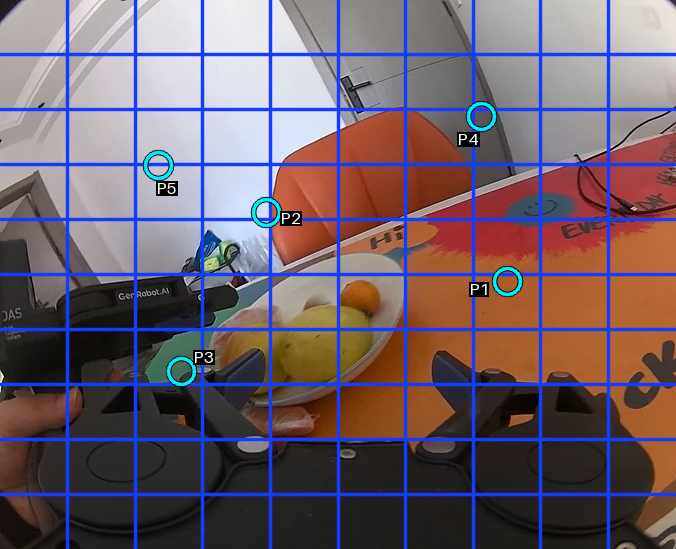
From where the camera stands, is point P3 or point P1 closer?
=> point P1
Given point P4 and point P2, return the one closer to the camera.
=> point P4
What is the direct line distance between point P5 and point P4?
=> about 6.9 feet
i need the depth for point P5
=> about 5.9 feet
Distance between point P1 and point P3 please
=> about 1.4 feet
